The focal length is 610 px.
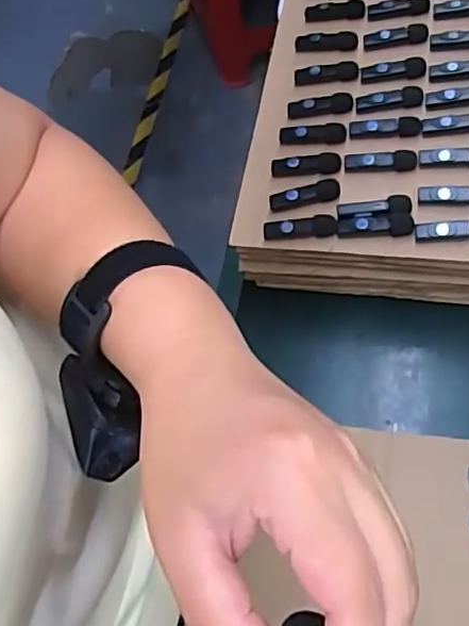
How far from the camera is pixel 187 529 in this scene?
0.216 meters

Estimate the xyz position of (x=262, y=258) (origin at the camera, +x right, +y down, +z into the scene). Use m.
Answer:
(0.028, -0.055, 0.590)

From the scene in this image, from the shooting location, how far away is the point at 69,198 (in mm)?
331

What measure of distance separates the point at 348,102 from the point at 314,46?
86 mm

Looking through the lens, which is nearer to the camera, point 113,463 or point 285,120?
point 113,463

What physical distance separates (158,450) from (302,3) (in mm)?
556

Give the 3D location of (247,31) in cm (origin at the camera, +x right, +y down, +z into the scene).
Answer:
(3.1, -74.3, 151.7)

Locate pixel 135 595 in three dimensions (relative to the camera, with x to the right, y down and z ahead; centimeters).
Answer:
(-5.1, 15.1, 38.4)

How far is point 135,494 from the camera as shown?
38.3cm

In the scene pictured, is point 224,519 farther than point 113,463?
No

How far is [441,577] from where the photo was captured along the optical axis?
0.540 metres

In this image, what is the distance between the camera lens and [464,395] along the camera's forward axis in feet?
2.019

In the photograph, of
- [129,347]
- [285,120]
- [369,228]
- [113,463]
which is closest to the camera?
[129,347]

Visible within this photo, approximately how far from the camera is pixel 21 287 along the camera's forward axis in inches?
13.84

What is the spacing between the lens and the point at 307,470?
0.197 meters

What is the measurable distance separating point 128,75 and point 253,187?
54.47 inches

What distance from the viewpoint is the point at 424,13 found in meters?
0.572

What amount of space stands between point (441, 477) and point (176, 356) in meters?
0.396

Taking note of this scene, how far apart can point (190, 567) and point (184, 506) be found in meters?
0.018

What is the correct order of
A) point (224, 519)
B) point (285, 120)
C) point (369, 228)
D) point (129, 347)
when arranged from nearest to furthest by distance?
point (224, 519)
point (129, 347)
point (369, 228)
point (285, 120)

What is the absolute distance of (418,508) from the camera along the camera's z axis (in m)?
0.560
